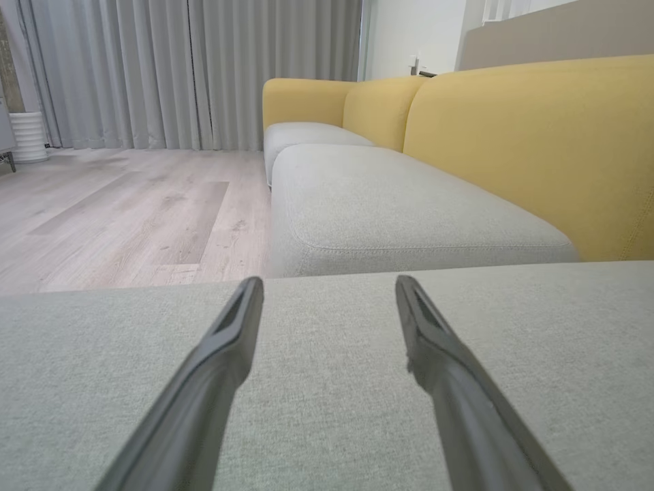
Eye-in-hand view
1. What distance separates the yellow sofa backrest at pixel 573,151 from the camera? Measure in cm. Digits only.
70.0
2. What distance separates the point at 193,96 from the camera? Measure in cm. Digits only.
318.8
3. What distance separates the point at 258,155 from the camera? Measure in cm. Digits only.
316.8
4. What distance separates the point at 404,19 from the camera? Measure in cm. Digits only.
227.2
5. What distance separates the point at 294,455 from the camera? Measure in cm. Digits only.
16.2
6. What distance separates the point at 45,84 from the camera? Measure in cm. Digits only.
291.7
